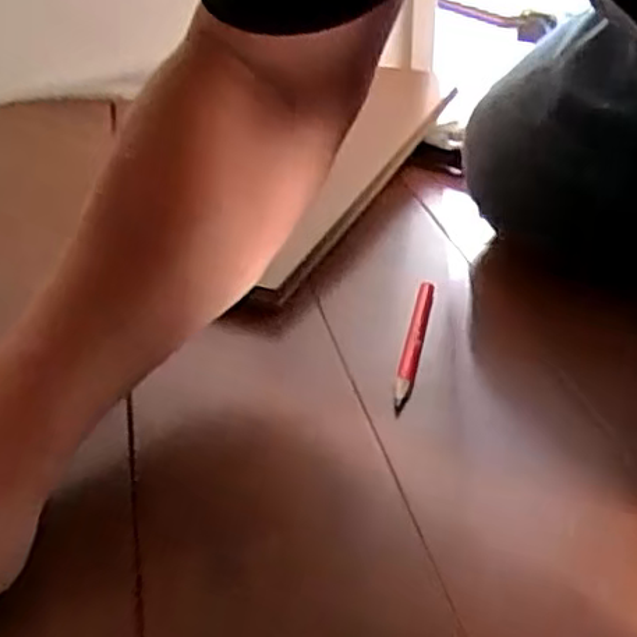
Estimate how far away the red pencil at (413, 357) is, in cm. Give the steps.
Opposite edges: (427, 281), (396, 415)
Real size parallel to the image plane ≈ 8.8 cm
Size in the image = √((427 − 396)² + (415 − 281)²) = 138 px
Focal length ≈ 820 px
Distance = focal length × real size / size in the image = 820 × 8.8 / 138 = 52.3 cm
